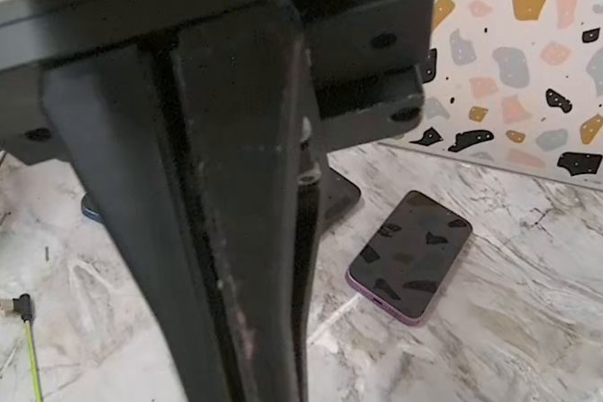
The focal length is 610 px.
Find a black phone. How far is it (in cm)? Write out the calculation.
Location: (406, 260)
Endpoints: (375, 235), (445, 277)
Apparent size = √((445 − 375)² + (277 − 235)²) = 82 px
Real size ≈ 6.9 cm
Distance from the camera = focal length × real size ÷ apparent size = 610 × 6.9 ÷ 82 = 51.3 cm
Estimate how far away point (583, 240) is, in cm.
63.1
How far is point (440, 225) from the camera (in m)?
0.574
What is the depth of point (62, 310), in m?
0.421
